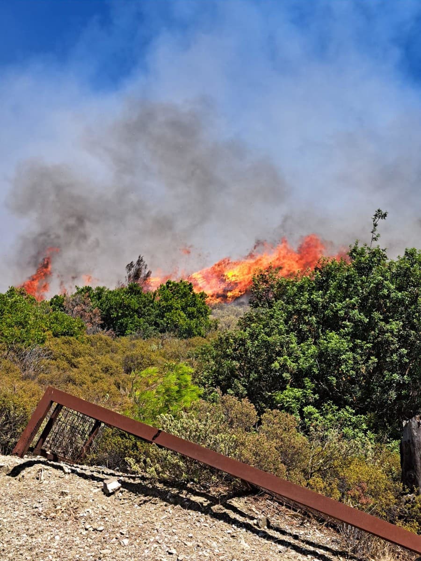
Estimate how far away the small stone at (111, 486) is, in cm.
506.6
